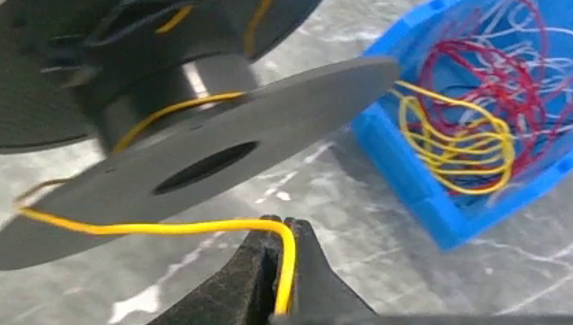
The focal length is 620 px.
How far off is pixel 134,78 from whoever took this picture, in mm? approximately 245 millimetres
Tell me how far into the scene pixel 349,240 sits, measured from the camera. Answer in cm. approximately 47.2 centimetres
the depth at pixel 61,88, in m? approximately 0.259 metres
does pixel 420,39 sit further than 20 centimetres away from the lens yes
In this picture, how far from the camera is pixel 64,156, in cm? approximately 44.0 centimetres
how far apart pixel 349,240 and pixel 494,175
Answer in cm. approximately 12.9 centimetres
